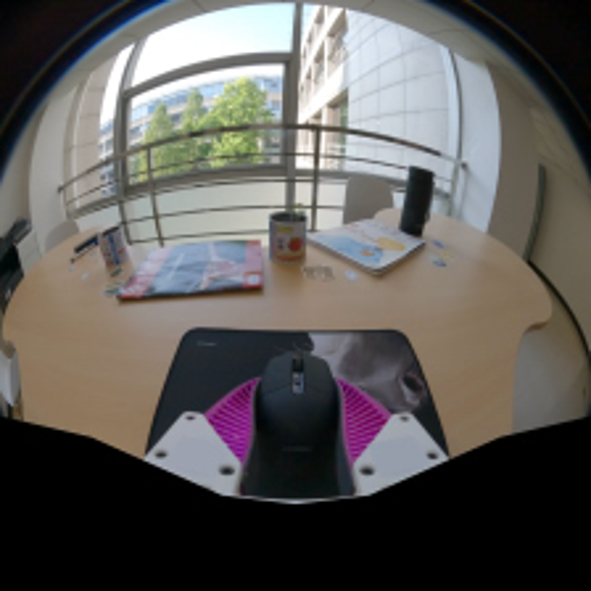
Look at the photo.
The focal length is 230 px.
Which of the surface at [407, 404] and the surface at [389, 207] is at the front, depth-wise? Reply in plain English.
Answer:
Looks like the surface at [407, 404].
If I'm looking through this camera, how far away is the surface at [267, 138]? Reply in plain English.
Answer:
I'd estimate 1.42 meters.
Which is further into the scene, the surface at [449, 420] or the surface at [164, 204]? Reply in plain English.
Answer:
It would be the surface at [164, 204].
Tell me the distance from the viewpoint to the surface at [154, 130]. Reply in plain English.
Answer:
About 1.21 meters.
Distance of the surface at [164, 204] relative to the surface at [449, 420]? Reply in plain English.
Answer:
~2.07 meters
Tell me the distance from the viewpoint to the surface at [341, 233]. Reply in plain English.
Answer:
The camera is 0.55 meters from the surface at [341, 233].
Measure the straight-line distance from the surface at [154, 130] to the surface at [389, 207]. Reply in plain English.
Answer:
About 1.91 meters apart.
